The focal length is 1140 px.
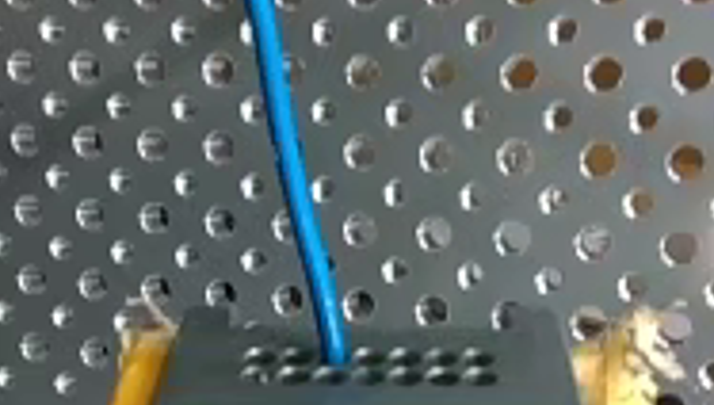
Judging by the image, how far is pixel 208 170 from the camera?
0.309m

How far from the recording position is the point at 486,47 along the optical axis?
0.282 m

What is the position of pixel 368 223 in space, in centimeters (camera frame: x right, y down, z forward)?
(0.3, 0.5, 29.8)

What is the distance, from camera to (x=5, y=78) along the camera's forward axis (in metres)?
0.326

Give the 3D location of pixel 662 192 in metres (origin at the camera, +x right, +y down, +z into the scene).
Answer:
(0.072, -0.002, 0.271)

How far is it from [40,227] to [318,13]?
10.3 cm

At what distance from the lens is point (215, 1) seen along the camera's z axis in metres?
0.307

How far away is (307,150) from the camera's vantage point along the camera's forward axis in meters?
0.299

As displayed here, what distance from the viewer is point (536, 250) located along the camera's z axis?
282mm

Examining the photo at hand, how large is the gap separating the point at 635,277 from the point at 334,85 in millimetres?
89

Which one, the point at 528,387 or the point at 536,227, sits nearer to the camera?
the point at 528,387

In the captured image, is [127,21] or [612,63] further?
[127,21]

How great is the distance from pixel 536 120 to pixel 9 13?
150mm

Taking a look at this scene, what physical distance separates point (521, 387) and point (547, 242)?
16.8 cm

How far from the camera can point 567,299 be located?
0.920 ft

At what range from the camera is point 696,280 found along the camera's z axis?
27.0 centimetres

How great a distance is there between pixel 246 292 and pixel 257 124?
0.148 feet

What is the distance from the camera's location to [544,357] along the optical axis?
121mm

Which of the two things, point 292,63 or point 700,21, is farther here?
point 292,63

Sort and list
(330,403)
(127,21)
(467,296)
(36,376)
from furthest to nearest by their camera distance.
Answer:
(36,376) > (127,21) > (467,296) > (330,403)

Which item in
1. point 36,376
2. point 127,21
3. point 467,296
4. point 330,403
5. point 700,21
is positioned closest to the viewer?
point 330,403

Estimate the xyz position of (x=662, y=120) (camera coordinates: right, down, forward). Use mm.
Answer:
(71, -19, 270)

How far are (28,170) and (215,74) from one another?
0.063 meters
